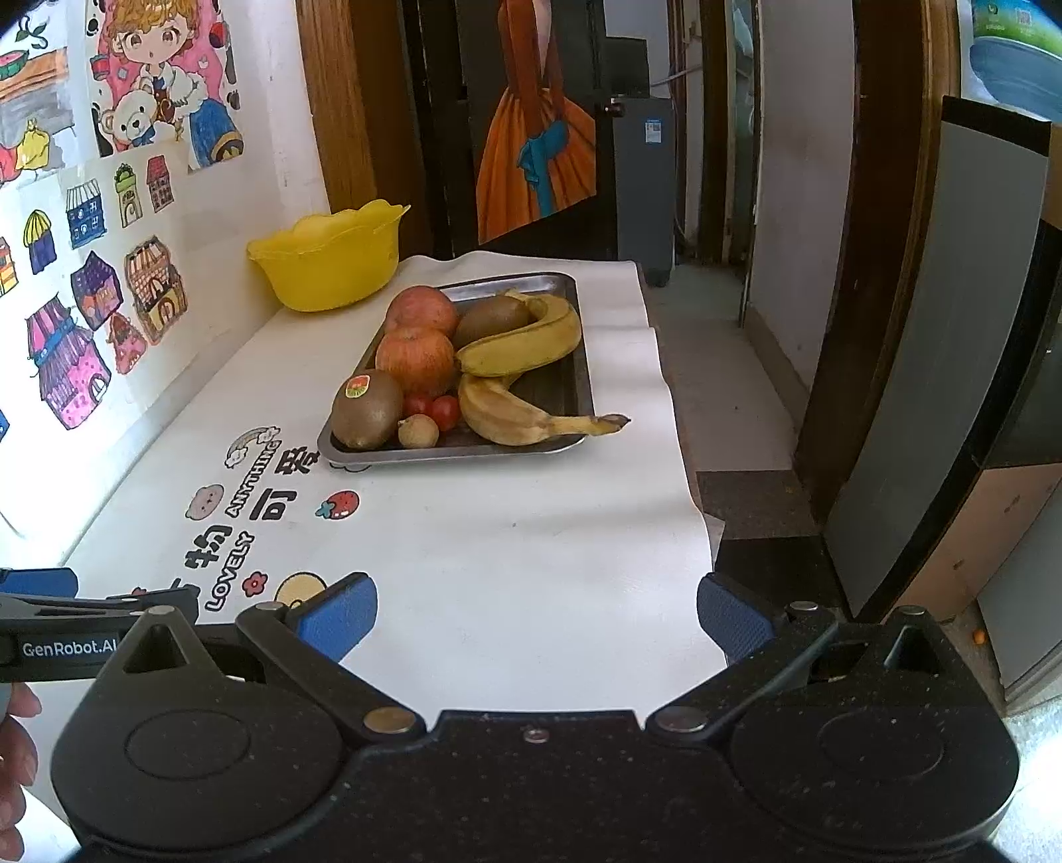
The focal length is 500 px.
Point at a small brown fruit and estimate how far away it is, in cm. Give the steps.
Position in the image: (419, 432)
Edges: (397, 432), (438, 430)
Size in the image = sqrt((438 - 397)**2 + (432 - 430)**2) = 41 px
Real size ~ 2.9 cm
Depth = focal length * real size / size in the image = 500 * 2.9 / 41 = 35.4 cm
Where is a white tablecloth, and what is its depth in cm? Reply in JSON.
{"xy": [531, 532], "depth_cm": 28.9}
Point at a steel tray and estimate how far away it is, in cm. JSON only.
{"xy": [585, 386], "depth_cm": 37.2}
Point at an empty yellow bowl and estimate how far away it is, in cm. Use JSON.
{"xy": [329, 263], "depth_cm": 49.9}
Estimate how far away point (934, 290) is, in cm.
52.9
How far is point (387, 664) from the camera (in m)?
0.230
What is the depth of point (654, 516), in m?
0.289
